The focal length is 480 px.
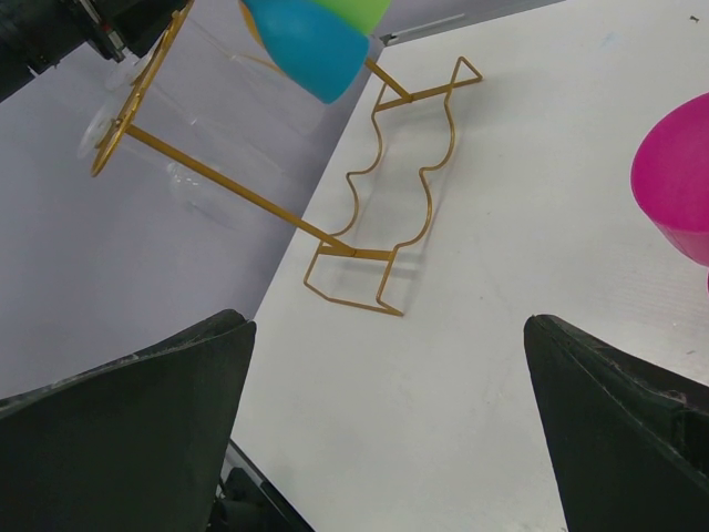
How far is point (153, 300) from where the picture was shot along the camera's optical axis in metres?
0.756

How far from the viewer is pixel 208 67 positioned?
0.747 m

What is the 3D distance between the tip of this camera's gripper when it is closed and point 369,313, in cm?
46.2

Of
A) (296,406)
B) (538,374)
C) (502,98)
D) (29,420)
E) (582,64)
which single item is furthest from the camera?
(296,406)

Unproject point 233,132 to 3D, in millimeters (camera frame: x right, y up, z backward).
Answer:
(-193, 214, -784)

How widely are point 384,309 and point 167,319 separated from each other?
1.243 ft

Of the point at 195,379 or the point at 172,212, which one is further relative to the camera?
the point at 172,212

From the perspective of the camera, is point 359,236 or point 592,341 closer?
point 592,341

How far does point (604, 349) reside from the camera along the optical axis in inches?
4.04

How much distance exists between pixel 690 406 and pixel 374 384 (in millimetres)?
497

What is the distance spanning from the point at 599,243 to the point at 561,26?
1.017 feet

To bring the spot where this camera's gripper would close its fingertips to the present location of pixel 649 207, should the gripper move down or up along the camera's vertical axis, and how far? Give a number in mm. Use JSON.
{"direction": "up", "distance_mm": 49}

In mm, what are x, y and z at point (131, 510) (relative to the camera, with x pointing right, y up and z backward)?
(-38, -42, -85)

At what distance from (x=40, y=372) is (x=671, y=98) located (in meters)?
0.830

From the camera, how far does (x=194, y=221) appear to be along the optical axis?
2.530 feet

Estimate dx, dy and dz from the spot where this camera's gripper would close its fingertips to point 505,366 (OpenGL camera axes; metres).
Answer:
(0.133, -0.077, -0.292)

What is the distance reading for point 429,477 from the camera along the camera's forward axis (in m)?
0.454

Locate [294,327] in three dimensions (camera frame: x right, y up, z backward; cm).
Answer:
(-8.7, -9.1, -71.4)

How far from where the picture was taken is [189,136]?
2.455 ft

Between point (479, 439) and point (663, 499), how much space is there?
0.387 metres

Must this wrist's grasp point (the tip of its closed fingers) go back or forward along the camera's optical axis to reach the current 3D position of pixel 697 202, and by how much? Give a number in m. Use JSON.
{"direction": "forward", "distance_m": 0.123}

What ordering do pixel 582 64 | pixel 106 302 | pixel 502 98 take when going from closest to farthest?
pixel 582 64 < pixel 502 98 < pixel 106 302

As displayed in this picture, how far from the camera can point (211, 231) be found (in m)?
0.789

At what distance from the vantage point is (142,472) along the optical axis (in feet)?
0.292

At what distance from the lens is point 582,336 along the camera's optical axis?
11.2 centimetres

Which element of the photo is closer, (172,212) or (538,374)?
(538,374)

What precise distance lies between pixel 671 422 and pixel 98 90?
76.4 centimetres
